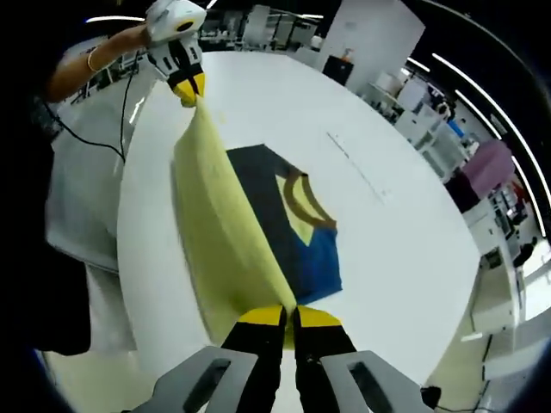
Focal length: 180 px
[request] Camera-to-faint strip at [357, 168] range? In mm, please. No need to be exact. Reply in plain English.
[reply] I'd say 460 mm.
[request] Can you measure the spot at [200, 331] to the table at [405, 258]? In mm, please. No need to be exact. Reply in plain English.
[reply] Looks like 422 mm.
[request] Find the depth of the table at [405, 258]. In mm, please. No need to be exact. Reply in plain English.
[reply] The camera is 349 mm from the table at [405, 258].
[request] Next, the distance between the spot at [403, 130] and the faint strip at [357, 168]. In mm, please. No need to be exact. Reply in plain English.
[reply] That's roughly 2208 mm.
